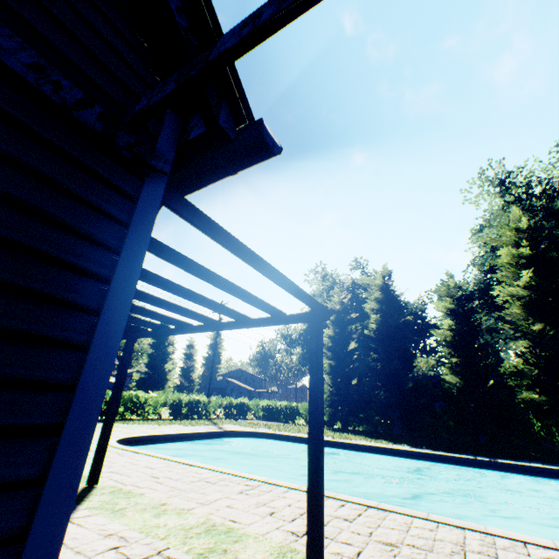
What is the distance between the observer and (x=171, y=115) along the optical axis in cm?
194

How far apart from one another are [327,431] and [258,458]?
553 centimetres

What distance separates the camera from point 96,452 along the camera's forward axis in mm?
5699

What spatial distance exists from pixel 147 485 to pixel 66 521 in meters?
5.89

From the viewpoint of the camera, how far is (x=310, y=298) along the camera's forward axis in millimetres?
4219

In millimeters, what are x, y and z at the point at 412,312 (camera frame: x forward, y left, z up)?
(44750, -21326, -5244)

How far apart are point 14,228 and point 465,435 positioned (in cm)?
2782

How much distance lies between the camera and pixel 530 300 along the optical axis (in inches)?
736

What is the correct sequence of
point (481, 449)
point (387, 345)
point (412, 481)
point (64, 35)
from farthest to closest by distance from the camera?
point (387, 345)
point (481, 449)
point (412, 481)
point (64, 35)

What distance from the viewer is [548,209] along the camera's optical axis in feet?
79.7

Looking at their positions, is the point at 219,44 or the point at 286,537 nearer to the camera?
the point at 219,44

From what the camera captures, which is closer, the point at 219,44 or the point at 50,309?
the point at 50,309

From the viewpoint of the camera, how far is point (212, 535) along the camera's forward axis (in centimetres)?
376

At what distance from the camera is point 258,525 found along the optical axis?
4.16 meters

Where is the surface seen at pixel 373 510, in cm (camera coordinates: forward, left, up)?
(508, -171, -420)

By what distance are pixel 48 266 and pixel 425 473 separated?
16475 millimetres

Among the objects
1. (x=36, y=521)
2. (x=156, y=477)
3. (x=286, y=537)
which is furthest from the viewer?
(x=156, y=477)

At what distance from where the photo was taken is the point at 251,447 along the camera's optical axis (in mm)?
17016

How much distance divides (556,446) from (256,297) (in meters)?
28.6

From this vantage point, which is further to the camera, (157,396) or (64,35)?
(157,396)

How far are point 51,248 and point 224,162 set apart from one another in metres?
1.22

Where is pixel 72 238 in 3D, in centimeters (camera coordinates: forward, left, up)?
(129, 96, 19)

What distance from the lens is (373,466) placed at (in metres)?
13.9
